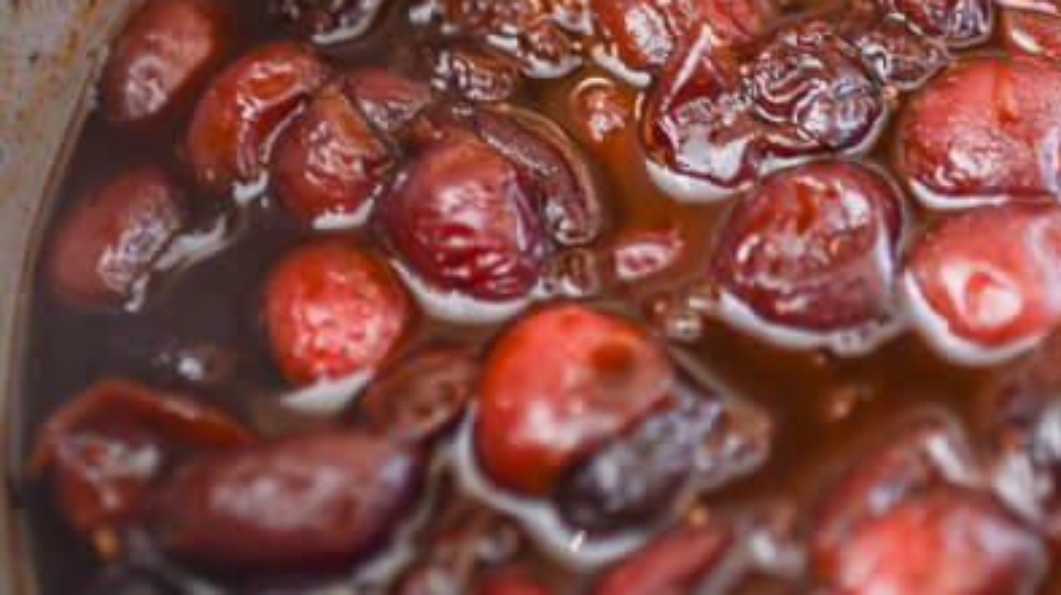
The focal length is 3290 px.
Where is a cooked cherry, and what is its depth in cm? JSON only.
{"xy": [286, 502], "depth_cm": 26.3}
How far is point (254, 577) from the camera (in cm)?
26.4
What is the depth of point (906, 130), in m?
0.29
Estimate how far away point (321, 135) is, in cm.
29.0
